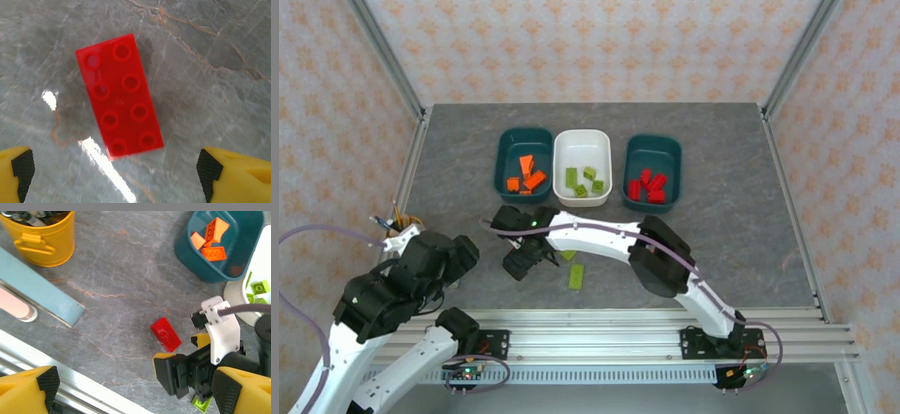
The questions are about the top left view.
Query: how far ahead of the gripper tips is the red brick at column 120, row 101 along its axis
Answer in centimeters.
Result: 1.9 centimeters
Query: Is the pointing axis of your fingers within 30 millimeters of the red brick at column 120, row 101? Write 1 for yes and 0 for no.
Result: 1
